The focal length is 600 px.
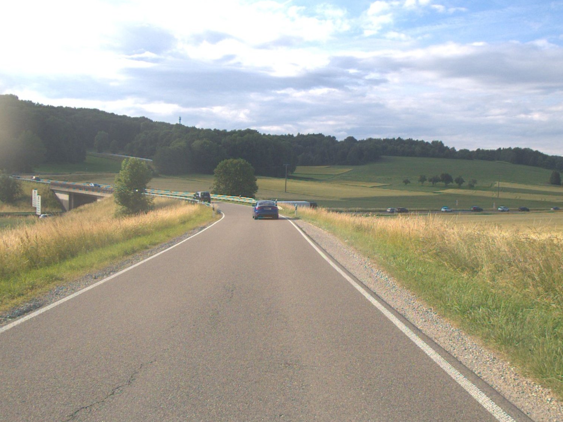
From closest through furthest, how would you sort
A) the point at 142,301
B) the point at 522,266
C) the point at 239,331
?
the point at 239,331, the point at 142,301, the point at 522,266

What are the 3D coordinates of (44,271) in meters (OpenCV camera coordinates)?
(-4.79, 1.17, 12.20)

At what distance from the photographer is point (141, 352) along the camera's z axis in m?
6.27

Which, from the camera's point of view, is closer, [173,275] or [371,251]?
[173,275]

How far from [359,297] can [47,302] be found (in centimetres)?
509

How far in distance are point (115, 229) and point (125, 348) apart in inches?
648

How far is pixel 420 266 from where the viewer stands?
1404 cm

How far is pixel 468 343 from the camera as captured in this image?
6965 millimetres

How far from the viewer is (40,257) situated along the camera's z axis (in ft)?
47.2

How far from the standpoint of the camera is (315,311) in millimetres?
8685

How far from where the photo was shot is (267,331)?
24.2ft

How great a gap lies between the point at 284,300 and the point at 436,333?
2.83 metres

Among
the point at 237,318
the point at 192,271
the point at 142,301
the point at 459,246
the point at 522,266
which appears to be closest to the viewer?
the point at 237,318

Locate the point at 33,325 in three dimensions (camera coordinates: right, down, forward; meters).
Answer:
(-3.13, 1.37, 7.60)

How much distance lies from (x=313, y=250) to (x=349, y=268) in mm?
4420

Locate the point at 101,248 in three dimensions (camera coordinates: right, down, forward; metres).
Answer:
(-5.16, 1.04, 17.29)

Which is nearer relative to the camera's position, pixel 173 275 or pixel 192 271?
pixel 173 275

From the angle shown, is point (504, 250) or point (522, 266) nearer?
point (522, 266)

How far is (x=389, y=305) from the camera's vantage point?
935cm

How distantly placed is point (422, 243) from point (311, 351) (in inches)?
508

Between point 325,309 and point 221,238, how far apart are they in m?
17.4

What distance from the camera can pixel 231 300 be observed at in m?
9.58

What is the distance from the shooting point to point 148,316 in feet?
27.1
